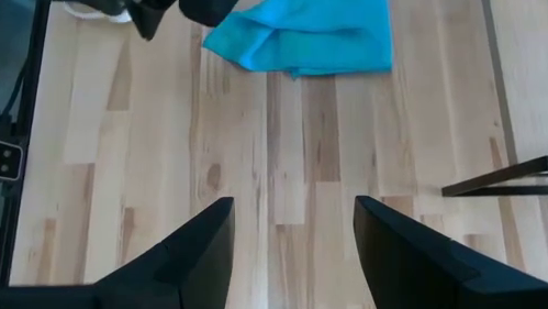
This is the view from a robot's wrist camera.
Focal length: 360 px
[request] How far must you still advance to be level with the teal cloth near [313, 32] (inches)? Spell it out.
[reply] Fifteen inches
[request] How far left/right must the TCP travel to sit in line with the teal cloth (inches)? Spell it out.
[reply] Two inches to the right
